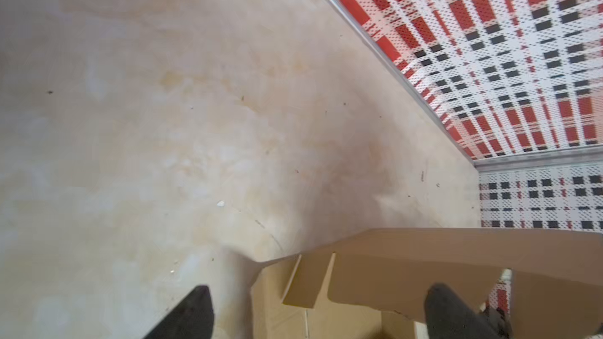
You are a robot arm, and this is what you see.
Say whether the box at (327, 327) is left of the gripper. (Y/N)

N

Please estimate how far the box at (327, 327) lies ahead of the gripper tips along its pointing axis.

144 mm

